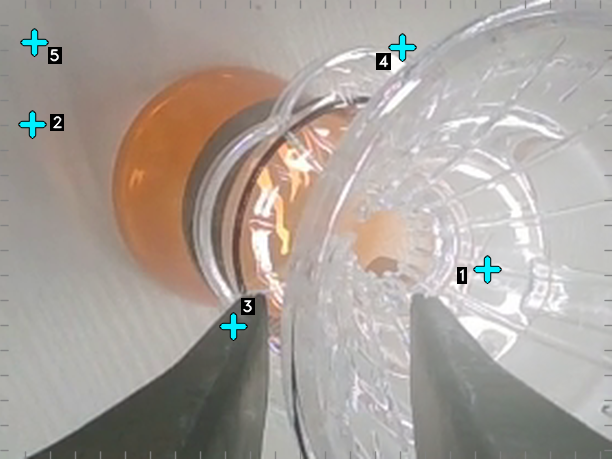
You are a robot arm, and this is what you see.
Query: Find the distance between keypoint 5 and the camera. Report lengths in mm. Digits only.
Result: 297
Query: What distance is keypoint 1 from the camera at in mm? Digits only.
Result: 190
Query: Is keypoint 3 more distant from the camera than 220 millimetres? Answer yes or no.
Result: No
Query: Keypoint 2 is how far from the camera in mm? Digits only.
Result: 302
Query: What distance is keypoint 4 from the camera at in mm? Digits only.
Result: 349
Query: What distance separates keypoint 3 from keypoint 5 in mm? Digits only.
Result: 205
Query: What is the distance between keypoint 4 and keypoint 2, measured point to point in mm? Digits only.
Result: 148
